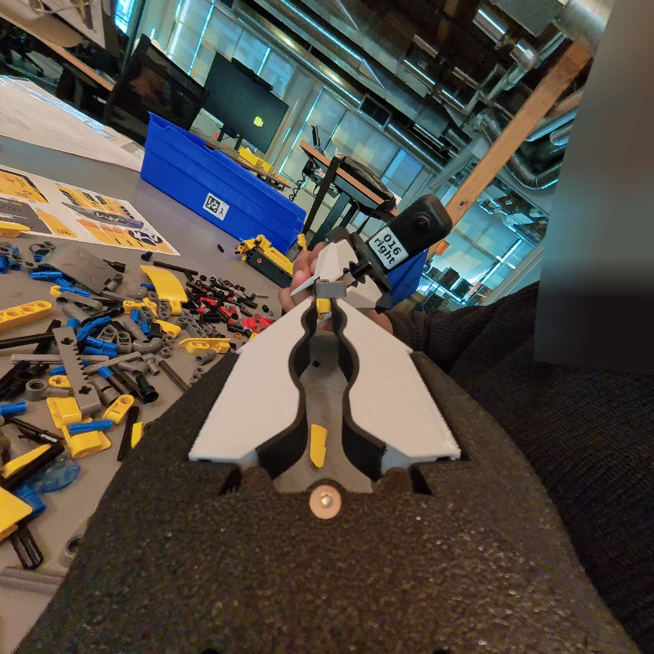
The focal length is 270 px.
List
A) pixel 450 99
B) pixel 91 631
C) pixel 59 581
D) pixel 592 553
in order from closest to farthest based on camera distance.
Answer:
1. pixel 91 631
2. pixel 59 581
3. pixel 592 553
4. pixel 450 99

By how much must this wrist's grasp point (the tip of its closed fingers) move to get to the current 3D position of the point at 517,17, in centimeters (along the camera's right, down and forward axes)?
(133.5, -215.2, 176.6)

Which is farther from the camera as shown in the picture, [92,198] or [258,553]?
[92,198]

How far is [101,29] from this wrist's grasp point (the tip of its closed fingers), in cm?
44.1

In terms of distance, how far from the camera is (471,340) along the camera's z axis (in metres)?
0.382

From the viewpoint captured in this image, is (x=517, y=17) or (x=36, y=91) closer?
(x=36, y=91)

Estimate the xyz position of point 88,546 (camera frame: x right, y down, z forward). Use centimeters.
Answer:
(-4.3, 3.9, 4.9)

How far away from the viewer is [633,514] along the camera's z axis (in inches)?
5.91

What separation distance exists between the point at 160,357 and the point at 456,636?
211mm

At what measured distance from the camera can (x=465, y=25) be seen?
294.8 cm

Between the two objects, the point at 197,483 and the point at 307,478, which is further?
the point at 307,478

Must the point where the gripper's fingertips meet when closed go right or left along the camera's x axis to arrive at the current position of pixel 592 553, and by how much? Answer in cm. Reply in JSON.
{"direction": "right", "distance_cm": 15.0}

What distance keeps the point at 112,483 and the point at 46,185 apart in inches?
15.22

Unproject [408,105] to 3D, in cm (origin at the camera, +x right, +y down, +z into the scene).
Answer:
(129.3, -349.8, 433.2)

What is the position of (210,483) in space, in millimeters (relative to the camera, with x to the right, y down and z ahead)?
(-25, 33, 58)

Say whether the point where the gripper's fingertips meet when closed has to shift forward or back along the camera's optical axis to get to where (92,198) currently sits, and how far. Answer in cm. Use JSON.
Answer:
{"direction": "forward", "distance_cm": 16.9}

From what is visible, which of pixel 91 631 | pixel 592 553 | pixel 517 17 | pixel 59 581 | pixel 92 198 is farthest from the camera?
pixel 517 17

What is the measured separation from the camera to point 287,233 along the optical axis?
0.513m

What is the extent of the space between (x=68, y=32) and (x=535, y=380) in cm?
57.7

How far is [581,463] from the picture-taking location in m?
0.179

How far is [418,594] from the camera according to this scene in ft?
0.135

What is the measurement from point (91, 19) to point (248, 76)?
246.35 inches

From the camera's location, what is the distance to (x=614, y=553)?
0.148 metres

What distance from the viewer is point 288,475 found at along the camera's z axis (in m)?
0.180

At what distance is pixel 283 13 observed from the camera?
13.984 feet

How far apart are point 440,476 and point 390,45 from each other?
5.239 m

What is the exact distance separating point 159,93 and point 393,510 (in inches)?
92.70
